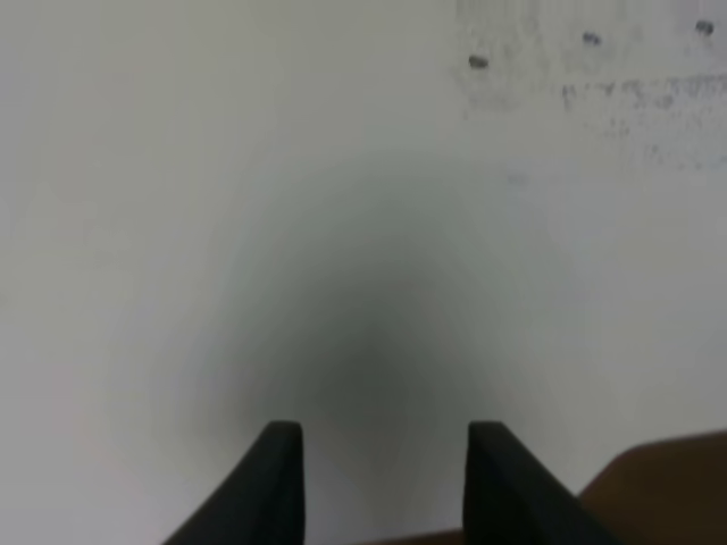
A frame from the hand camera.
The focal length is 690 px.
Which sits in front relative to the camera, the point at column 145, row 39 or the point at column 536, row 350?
The point at column 536, row 350
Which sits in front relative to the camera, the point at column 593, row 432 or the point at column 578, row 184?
The point at column 593, row 432
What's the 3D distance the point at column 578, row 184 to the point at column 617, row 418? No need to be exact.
12 centimetres
